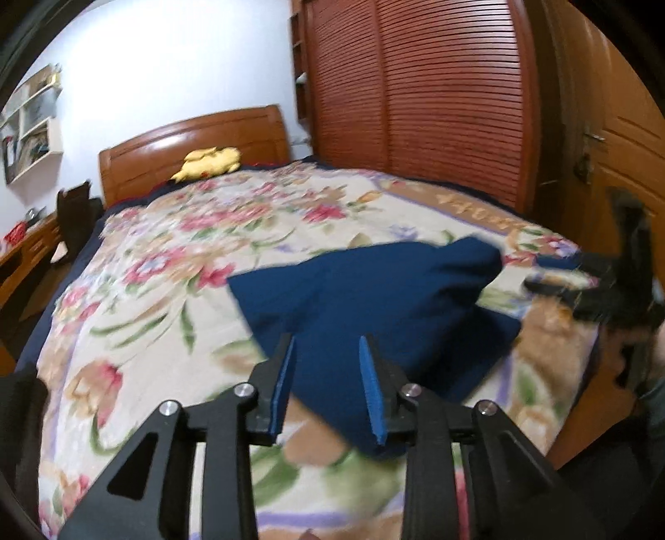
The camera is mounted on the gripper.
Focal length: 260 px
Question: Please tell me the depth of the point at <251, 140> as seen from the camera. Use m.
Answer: roughly 1.673 metres

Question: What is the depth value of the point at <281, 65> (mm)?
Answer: roughly 1560 millimetres

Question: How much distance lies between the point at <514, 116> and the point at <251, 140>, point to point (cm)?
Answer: roughly 172.0 centimetres

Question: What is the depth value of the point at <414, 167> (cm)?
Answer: roughly 102.3 centimetres

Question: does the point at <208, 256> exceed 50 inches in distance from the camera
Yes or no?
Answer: no

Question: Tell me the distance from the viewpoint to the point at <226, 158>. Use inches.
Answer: roughly 57.2 inches

